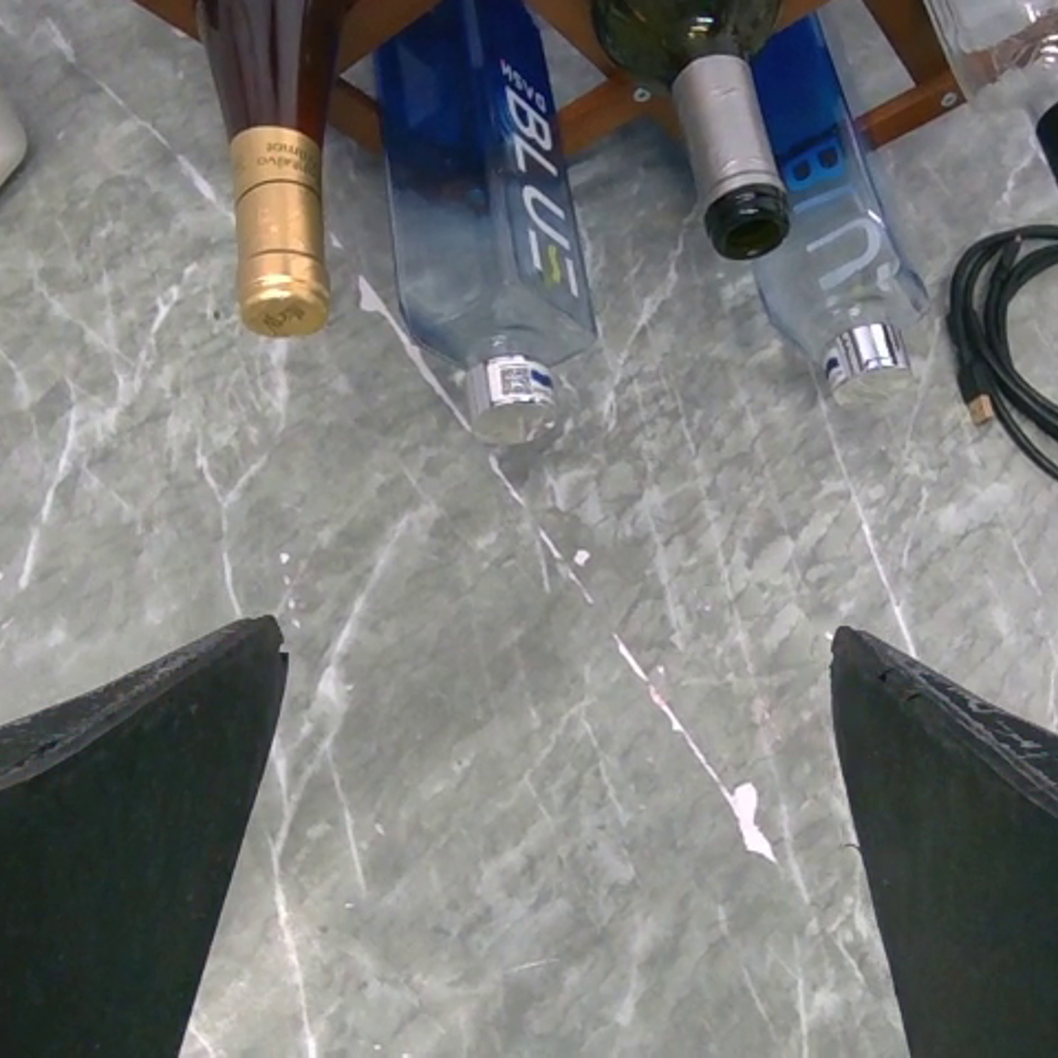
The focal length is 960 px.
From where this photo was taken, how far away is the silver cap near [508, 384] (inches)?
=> 14.0 in.
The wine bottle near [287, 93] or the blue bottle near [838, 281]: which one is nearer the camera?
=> The wine bottle.
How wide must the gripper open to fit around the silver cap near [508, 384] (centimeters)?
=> 3.3 cm.
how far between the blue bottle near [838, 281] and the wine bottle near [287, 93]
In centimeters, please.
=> 22.4 cm.
